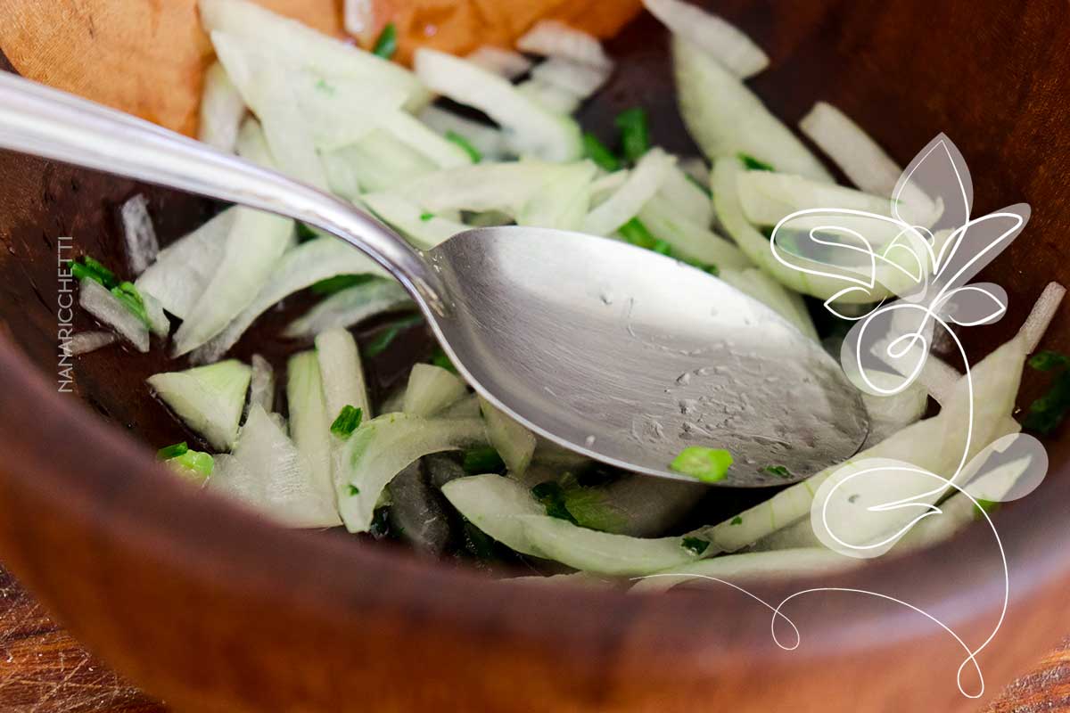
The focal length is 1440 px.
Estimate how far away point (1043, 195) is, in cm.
19.7
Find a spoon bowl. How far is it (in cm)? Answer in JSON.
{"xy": [638, 355], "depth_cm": 20.1}
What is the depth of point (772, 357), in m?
0.204
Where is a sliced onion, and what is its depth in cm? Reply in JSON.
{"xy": [906, 444], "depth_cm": 18.6}
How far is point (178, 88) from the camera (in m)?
0.225
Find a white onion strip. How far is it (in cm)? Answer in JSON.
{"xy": [563, 44], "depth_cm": 26.0}
